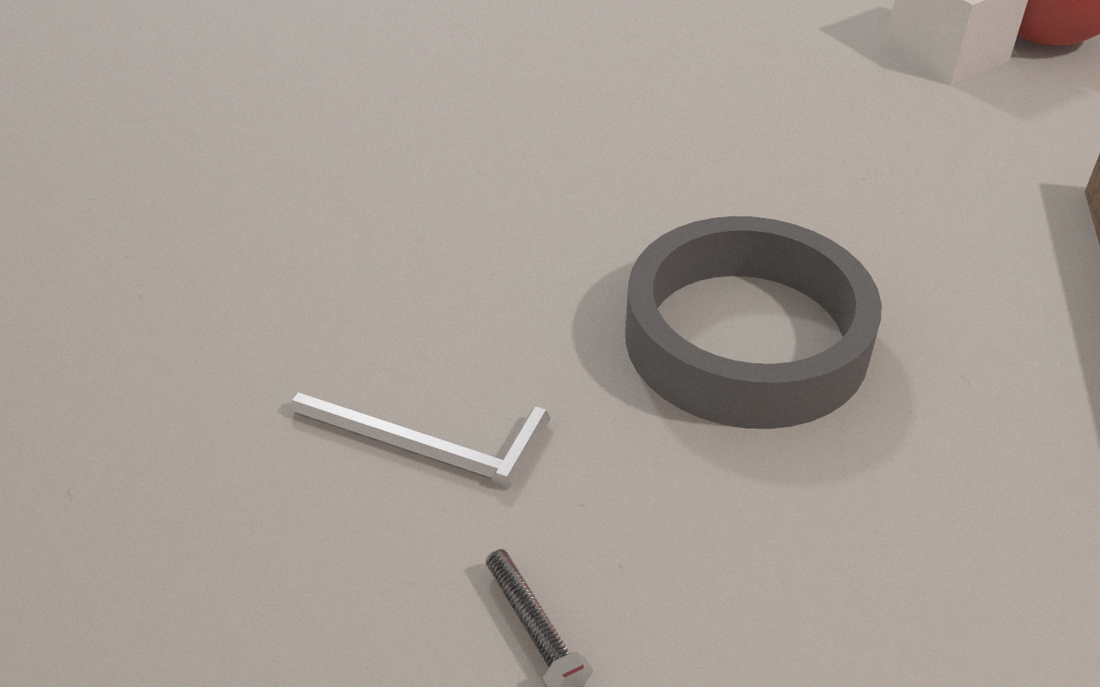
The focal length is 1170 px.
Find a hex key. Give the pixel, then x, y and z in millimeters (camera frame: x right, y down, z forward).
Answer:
[429, 444], at (-42, 35, 410)

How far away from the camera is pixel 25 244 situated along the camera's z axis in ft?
1.64

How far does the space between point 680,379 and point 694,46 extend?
26.4 cm

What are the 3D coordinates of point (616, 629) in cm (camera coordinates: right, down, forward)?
(2.1, 8.9, 36.4)

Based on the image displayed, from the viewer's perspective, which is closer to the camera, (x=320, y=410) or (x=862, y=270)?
(x=320, y=410)

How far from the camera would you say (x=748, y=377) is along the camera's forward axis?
41.0 centimetres

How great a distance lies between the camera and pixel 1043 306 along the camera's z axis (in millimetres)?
474

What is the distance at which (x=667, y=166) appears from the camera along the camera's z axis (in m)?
0.54

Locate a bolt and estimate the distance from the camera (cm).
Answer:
(538, 625), 35.4 cm

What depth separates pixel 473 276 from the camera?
0.49m

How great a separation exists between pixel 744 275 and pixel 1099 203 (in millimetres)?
161

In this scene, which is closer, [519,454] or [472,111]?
[519,454]

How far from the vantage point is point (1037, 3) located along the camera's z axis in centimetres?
58.9

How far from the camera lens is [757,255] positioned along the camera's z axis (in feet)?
1.57

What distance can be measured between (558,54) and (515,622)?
34.6 centimetres

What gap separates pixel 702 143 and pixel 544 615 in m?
0.28

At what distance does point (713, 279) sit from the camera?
485 millimetres

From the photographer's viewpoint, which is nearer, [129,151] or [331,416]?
[331,416]

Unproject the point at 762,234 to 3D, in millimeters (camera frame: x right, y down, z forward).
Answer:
(85, -44, 470)
